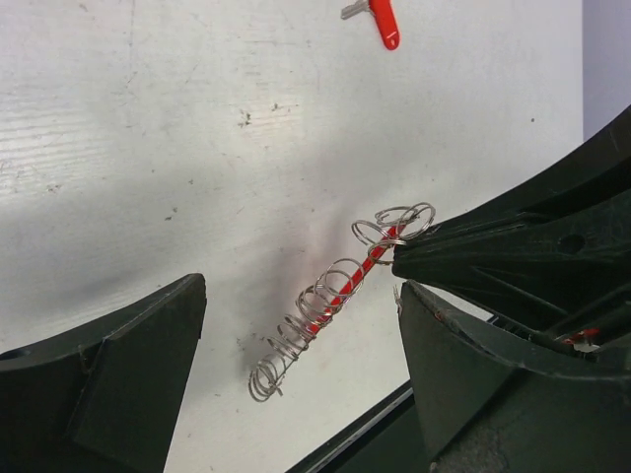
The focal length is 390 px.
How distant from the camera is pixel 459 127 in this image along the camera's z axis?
0.412 meters

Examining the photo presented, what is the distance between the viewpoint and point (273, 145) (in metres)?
0.271

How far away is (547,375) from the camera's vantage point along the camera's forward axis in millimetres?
60

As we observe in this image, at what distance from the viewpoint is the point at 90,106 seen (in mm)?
200

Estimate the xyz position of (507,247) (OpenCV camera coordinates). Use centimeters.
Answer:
(7.8, 0.3, 15.5)

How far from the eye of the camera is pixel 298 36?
10.87 inches

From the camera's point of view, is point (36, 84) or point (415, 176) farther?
point (415, 176)

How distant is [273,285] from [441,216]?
0.211 metres

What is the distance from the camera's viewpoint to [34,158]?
7.36 inches

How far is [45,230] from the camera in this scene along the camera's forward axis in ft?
0.630

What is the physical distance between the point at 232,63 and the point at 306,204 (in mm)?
108

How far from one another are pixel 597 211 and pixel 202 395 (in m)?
0.236

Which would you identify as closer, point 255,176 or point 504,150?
point 255,176

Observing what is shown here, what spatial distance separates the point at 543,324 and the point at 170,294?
15.9 cm

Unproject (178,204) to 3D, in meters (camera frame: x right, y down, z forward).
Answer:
(-0.081, -0.022, 0.233)

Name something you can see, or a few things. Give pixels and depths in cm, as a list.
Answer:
- red-headed key (384, 22): 32.2 cm

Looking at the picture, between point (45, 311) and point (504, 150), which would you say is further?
point (504, 150)

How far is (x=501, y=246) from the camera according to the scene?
0.157 metres
